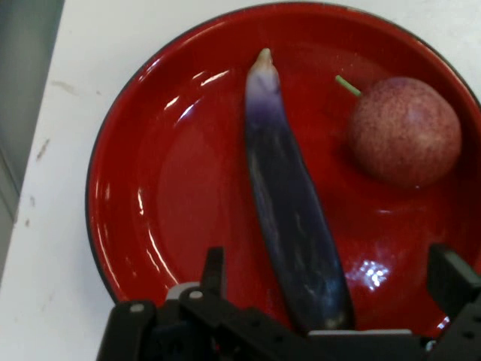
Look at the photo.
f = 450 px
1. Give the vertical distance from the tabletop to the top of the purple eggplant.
4.3 cm
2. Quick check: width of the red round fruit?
6.1 cm
